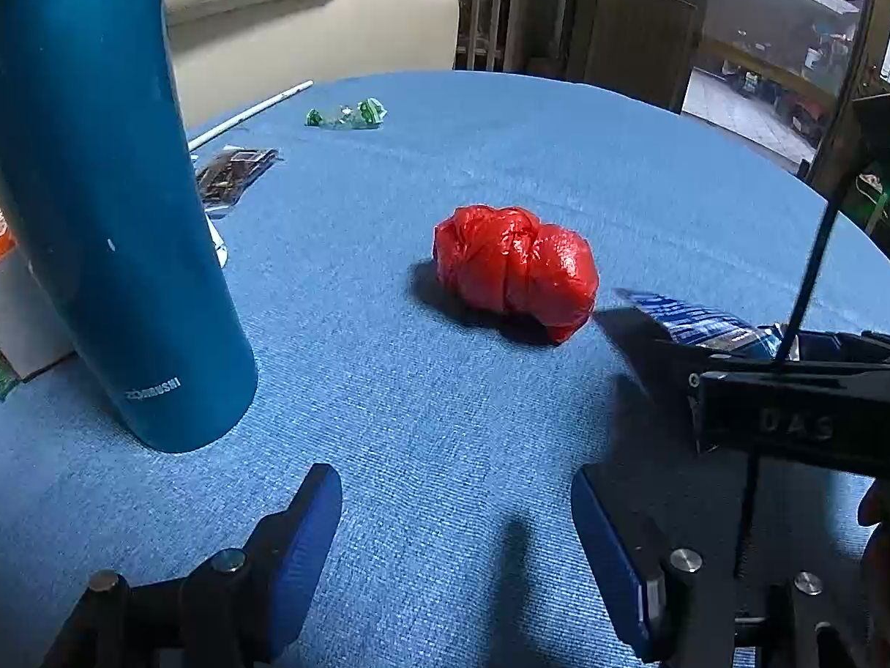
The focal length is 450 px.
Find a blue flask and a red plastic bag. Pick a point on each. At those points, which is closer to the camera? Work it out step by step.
Blue flask: at (154, 335), depth ≈ 11.4 cm
Red plastic bag: at (509, 262), depth ≈ 17.3 cm
Depths: 11.4 < 17.3
Closer: blue flask
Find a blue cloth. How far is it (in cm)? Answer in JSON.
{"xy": [455, 666], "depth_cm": 10.8}
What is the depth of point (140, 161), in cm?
8.6
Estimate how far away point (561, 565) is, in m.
0.132
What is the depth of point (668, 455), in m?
0.160
